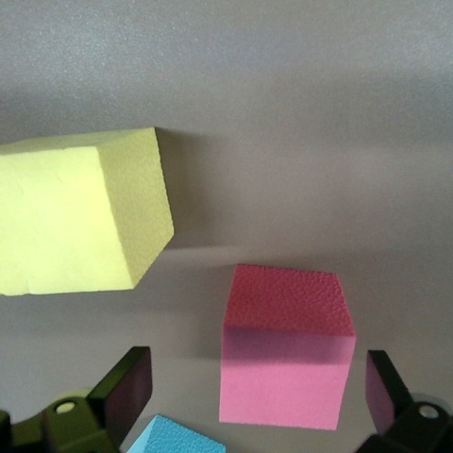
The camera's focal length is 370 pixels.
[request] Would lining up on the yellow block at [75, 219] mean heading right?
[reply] no
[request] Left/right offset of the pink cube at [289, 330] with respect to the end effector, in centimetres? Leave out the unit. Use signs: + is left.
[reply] -1.3
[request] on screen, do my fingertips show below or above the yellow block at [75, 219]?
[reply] below
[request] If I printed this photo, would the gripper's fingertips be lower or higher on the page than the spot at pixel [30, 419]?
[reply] higher
